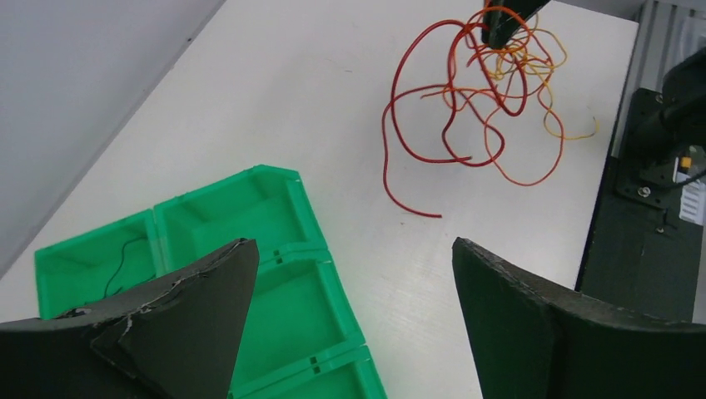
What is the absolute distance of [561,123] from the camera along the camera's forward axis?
21.48 inches

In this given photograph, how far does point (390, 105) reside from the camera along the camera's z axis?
1.865ft

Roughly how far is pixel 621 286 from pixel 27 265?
795mm

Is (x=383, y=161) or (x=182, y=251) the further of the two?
(x=383, y=161)

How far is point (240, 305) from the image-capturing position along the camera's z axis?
0.13m

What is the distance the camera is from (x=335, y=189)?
0.52 meters

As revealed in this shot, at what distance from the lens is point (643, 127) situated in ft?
1.64

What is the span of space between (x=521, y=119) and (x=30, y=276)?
0.74 metres

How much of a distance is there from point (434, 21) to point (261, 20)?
0.31 metres

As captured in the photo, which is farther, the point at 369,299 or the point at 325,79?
the point at 325,79

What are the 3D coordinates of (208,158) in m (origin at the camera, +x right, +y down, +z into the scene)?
(-0.226, -0.068, 0.547)

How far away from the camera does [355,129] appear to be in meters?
0.56

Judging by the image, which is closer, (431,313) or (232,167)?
(431,313)

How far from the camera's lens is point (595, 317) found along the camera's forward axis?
0.227 feet

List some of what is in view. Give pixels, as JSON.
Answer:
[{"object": "single thin black wire", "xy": [123, 254]}]

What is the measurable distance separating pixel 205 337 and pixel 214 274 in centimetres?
1.7

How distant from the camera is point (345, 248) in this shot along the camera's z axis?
0.49 metres

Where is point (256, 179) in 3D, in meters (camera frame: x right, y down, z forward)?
(-0.127, -0.030, 0.457)
